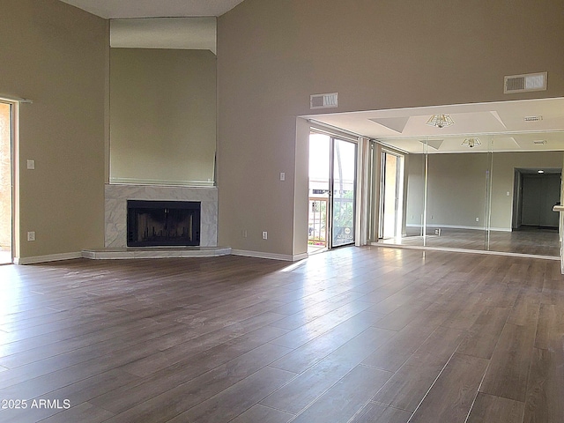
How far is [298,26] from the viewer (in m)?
6.70

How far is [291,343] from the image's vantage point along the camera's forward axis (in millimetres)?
3162

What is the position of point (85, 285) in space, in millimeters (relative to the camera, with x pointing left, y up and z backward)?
(2124, -803, -4848)

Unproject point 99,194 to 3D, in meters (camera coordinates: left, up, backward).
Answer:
(2.86, 0.27, -7.02)

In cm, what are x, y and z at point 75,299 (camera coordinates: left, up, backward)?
(196, -83, -427)

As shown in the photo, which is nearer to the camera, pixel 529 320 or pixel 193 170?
pixel 529 320

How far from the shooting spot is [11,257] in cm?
608

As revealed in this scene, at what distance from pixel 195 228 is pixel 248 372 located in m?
5.06

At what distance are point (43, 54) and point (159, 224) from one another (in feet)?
9.65

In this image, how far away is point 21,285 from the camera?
15.8 ft

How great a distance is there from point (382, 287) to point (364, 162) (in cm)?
435

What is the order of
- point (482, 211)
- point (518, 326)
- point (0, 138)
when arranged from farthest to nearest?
point (482, 211)
point (0, 138)
point (518, 326)

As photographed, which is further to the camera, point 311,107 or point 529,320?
point 311,107

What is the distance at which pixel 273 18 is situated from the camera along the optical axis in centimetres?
691

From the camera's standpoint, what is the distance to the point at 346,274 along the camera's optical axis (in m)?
5.85

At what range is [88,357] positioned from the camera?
2.83 metres

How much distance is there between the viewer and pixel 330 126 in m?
7.70

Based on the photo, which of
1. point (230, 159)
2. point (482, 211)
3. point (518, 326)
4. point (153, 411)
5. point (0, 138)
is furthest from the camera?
point (482, 211)

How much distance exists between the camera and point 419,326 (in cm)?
362

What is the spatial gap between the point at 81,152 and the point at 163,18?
8.16 ft

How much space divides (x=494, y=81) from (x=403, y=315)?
10.6ft

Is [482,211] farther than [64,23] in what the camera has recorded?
Yes

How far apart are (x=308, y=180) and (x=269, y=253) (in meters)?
1.32
